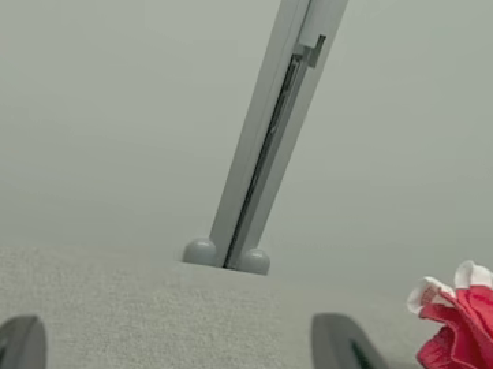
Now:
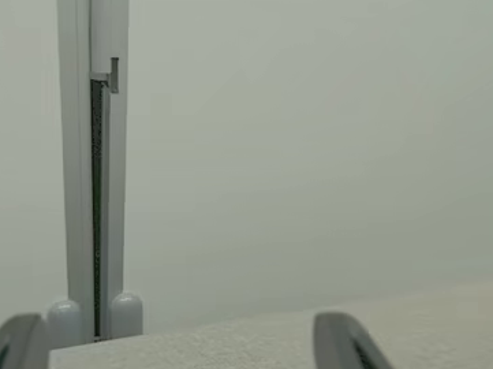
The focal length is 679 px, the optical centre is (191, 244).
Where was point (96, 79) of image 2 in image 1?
[297, 54]
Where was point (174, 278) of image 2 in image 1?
[305, 248]
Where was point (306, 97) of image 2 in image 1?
[481, 122]
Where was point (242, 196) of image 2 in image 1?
[391, 194]
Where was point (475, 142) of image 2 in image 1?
out of view
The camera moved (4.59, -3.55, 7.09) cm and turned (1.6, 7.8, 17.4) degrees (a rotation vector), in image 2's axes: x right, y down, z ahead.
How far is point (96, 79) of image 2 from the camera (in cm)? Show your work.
Same point in image 1: (297, 54)
Lens distortion: small
Corrected for the turn = (297, 54) rotated by (-1.6, -7.8, -17.4) degrees = (147, 66)
Shift in x = 147 - 96 = 51 px
Pixels from centre = 147 - 191 = -44 px
Depth = (focal length × move right - pixels from centre × move ahead) / shift = (679 × 4.59 - (-44) × 7.09) / 51 = (3116.61 - (-311.96)) / 51 = 3428.57 / 51 = 67.2 cm
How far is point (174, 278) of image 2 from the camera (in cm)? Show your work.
Same point in image 1: (305, 248)
Lens distortion: small
Corrected for the turn = (305, 248) rotated by (-1.6, -7.8, -17.4) degrees = (212, 247)
Shift in x = 212 - 174 = 38 px
Pixels from centre = 212 - 191 = 21 px
Depth = (focal length × move right - pixels from centre × move ahead) / shift = (679 × 4.59 - 21 × 7.09) / 38 = (3116.61 - 148.89) / 38 = 2967.72 / 38 = 78.1 cm
